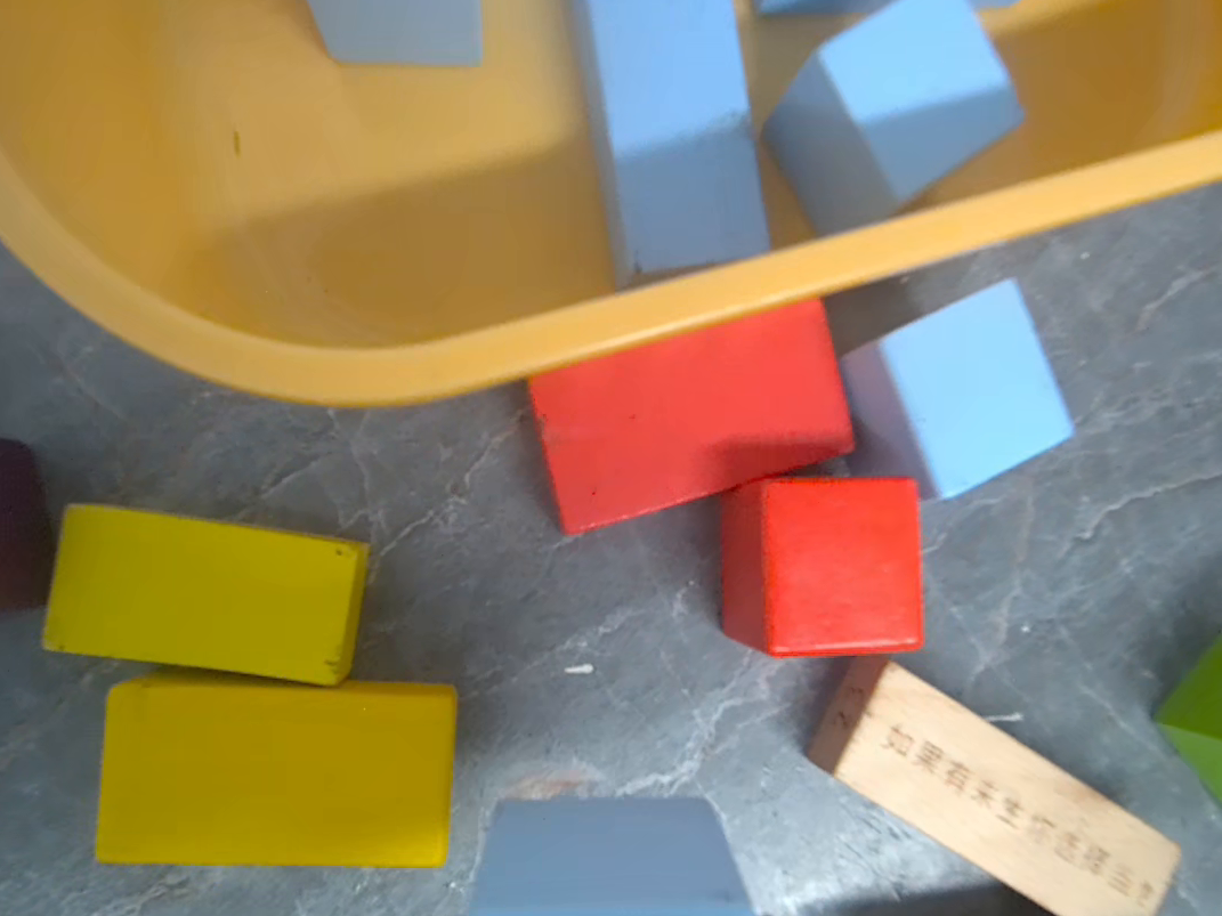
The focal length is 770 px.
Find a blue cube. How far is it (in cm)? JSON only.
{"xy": [953, 384], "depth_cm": 13.8}
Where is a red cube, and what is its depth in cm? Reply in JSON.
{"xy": [824, 593], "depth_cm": 13.4}
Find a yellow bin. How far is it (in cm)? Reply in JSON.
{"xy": [337, 232], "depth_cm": 15.0}
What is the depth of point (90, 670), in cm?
14.4
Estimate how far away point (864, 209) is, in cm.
14.4
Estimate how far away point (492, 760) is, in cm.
15.3
